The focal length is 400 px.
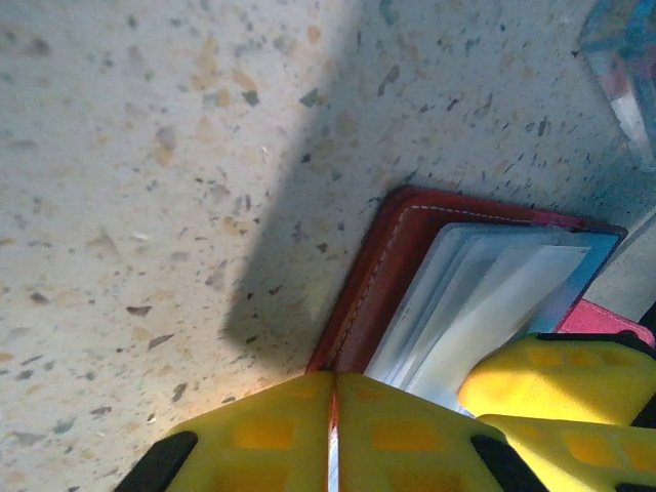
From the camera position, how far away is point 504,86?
0.08 metres

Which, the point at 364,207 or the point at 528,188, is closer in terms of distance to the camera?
the point at 364,207

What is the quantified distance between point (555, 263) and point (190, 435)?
0.401 feet

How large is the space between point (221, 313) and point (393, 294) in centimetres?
3.7

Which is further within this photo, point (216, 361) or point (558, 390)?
point (558, 390)

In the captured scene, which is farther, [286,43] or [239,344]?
[239,344]

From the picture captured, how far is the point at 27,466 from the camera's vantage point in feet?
0.19

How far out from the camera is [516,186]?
0.337 ft

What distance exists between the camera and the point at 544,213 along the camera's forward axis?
0.384 ft

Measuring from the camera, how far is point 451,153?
0.08 m

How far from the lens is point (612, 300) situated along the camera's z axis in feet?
1.01

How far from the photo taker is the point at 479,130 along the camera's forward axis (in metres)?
0.08

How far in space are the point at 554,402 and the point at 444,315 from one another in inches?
2.75

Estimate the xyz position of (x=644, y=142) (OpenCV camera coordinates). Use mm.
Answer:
(116, -38, 144)

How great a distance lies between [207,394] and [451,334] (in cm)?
6.6

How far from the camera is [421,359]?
10.6 cm

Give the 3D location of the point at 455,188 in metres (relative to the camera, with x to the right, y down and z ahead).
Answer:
(0.028, -0.012, 0.086)

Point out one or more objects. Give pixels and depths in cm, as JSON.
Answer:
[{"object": "card", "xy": [623, 62], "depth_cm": 10.0}]
